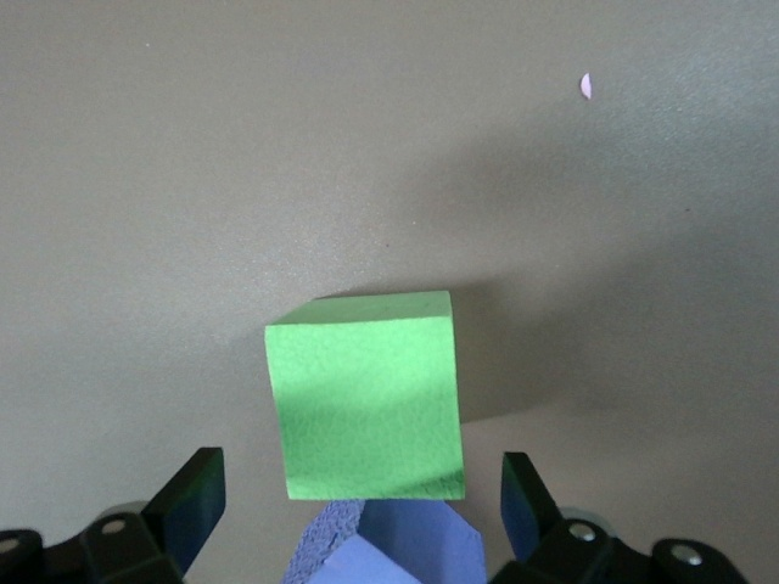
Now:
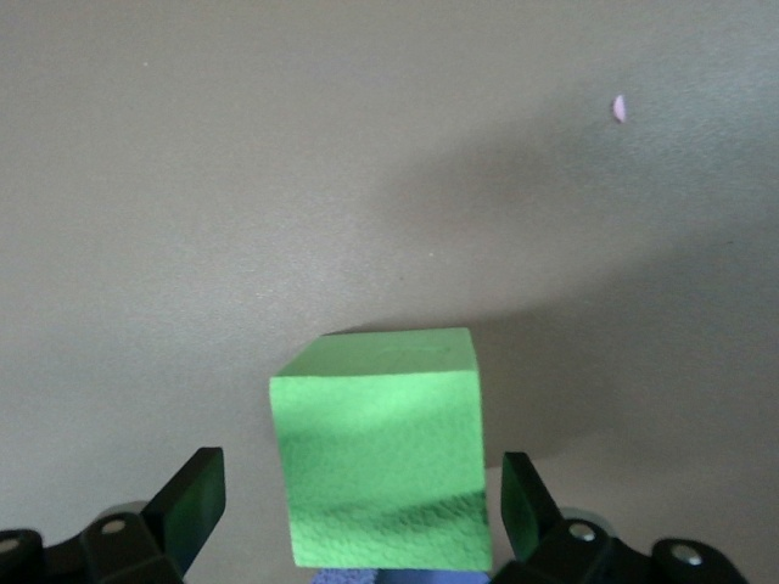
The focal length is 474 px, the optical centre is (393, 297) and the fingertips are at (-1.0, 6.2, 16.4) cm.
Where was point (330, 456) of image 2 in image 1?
[320, 399]
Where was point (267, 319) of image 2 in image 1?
[262, 284]
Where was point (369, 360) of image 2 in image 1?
[355, 313]
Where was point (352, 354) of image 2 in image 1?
[340, 310]
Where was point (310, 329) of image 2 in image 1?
[303, 293]
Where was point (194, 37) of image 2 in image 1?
[193, 20]
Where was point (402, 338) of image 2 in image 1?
[387, 298]
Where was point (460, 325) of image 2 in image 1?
[441, 288]
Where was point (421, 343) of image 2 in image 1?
[404, 301]
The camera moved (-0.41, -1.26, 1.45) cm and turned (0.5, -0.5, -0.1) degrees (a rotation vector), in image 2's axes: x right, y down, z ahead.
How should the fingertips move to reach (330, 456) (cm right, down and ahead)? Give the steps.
In image 1: (320, 399)
Lens distortion: small
With the camera's turn undone = (320, 399) rotated by (-0.5, 0.5, 0.1) degrees = (324, 403)
Disparity in y = 403 - 456 = -53 px
Pixels from centre = 403 - 297 = 106 px
Depth = (focal length * move down - pixels from centre * move ahead) / disparity = (474 * (-1.26) - 106 * 1.45) / (-53) = (-597.24 - 153.7) / (-53) = -750.94 / (-53) = 14.2 cm
Right of the camera = (x - centre x) * depth / focal length = (330 - 393) * 14.2 / 474 = -1.9 cm
Down from the camera = (y - centre y) * depth / focal length = (456 - 297) * 14.2 / 474 = 4.8 cm
From the fingertips = (right, down, depth) - fingertips = (-1.9, 4.8, 14.2) - (-1.0, 6.2, 16.4) = (-0.9, -1.4, -2.2) cm
Between the fingers? maybe
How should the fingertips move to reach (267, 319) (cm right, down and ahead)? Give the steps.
In image 1: (262, 284)
Lens distortion: small
With the camera's turn undone = (262, 284) rotated by (-0.5, 0.5, 0.1) degrees = (266, 288)
Disparity in y = 288 - 319 = -31 px
Pixels from centre = 288 - 297 = -9 px
Depth = (focal length * move down - pixels from centre * move ahead) / disparity = (474 * (-1.26) - (-9) * 1.45) / (-31) = (-597.24 - (-13.05)) / (-31) = -584.19 / (-31) = 18.8 cm
Right of the camera = (x - centre x) * depth / focal length = (267 - 393) * 18.8 / 474 = -5.0 cm
Down from the camera = (y - centre y) * depth / focal length = (319 - 297) * 18.8 / 474 = 0.9 cm
From the fingertips = (right, down, depth) - fingertips = (-5.0, 0.9, 18.8) - (-1.0, 6.2, 16.4) = (-4.0, -5.3, 2.4) cm
Between the fingers? no
